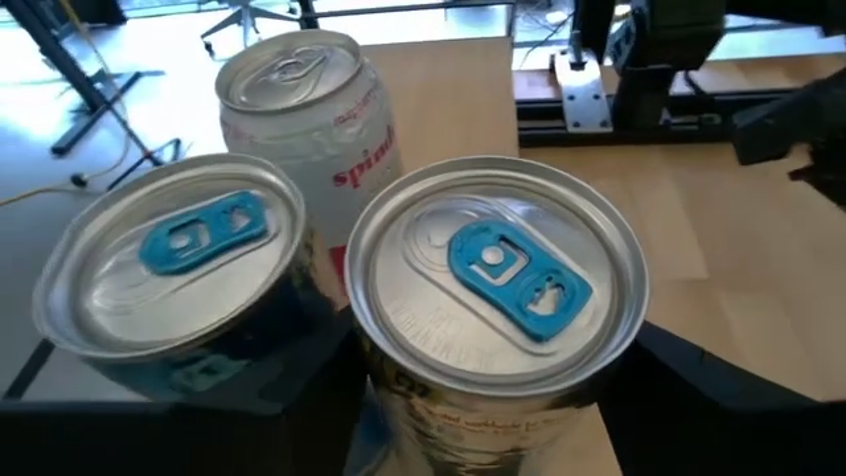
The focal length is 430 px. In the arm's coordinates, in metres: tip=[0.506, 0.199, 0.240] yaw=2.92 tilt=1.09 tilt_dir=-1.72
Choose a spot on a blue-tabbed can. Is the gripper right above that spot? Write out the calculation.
Blue-tabbed can: pixel (496, 311)
Spot straight below the gripper: (466, 316)
Offset right in the picture ≈ 0.007 m
Offset up in the picture ≈ -0.016 m
Picture right, in the arm's axes = (cos(yaw), sin(yaw)) = (cos(2.92), sin(2.92)) = (-0.976, 0.220)
Picture up, in the arm's axes = (-sin(yaw), cos(yaw)) = (-0.220, -0.976)
Move = offset right × picture right + offset up × picture up = 0.007 × (-0.976, 0.220) + (-0.016) × (-0.220, -0.976) = (-0.003, 0.017) m
New position = tip + move = (0.506, 0.199) + (-0.003, 0.017) = (0.503, 0.216) m
Length of the move = √((-0.003)² + 0.017²) = 0.017 m
Lined up (within 0.02 m)? 0.017 < 0.02, so yes
